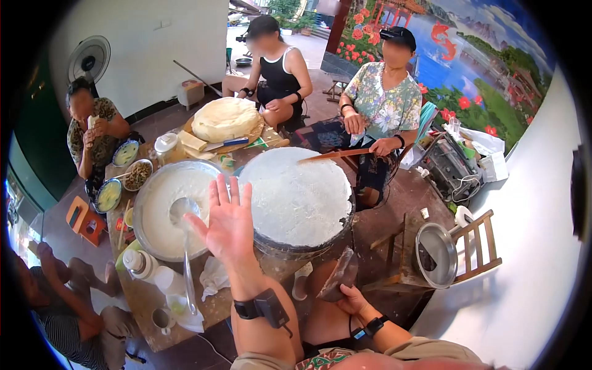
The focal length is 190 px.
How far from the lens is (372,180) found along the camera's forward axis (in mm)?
879

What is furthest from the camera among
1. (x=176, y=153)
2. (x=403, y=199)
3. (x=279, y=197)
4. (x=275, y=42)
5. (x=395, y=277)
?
(x=403, y=199)

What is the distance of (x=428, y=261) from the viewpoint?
2.116ft

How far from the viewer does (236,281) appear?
278mm

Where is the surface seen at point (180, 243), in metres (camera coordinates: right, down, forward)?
(-0.351, 0.150, 0.474)

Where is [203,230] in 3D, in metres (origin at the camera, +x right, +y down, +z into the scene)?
(-0.152, 0.061, 0.275)

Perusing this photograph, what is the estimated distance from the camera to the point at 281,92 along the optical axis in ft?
3.90

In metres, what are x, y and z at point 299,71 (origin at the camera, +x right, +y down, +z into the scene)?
(0.009, -0.739, 0.992)

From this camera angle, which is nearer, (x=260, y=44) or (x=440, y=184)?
(x=260, y=44)

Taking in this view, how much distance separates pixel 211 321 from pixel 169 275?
0.20m

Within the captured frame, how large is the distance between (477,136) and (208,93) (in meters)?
3.00

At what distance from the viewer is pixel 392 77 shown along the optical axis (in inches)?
27.69

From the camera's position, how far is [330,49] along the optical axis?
2.41 meters

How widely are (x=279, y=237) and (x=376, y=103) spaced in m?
0.77

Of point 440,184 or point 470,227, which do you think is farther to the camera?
point 440,184

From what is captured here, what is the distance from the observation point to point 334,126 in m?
0.97

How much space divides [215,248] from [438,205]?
1902mm

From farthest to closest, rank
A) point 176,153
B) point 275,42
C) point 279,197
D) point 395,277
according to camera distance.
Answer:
point 275,42, point 395,277, point 176,153, point 279,197

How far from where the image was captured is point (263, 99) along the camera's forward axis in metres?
1.31

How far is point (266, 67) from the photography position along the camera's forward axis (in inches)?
41.48

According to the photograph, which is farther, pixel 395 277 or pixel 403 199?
pixel 403 199

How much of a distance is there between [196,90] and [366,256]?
7.050ft

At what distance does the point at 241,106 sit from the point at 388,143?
77.3 centimetres
